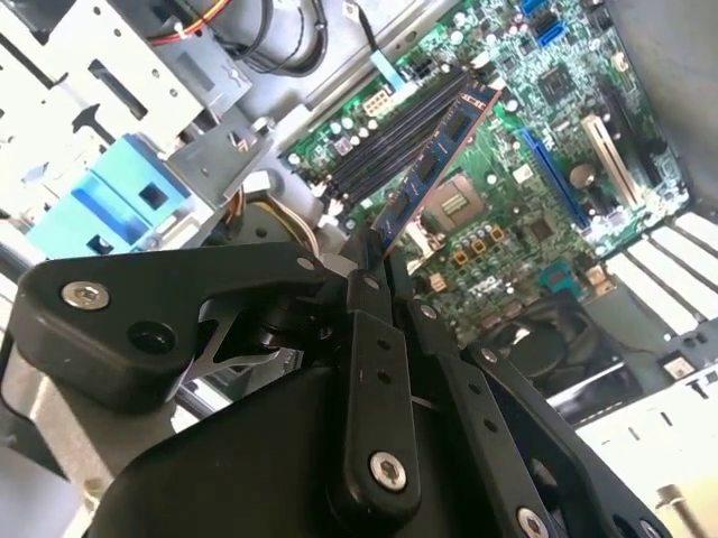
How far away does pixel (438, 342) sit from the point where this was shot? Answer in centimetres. Close to 10.9 centimetres.
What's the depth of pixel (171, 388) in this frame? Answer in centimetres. 6.9 centimetres.
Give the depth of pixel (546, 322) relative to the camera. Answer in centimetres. It's roughly 34.2 centimetres from the lens.
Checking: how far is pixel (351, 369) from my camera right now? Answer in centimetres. It's 7.9 centimetres away.
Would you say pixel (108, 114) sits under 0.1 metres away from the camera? No
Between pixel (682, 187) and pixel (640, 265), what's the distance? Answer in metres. About 0.071 metres.
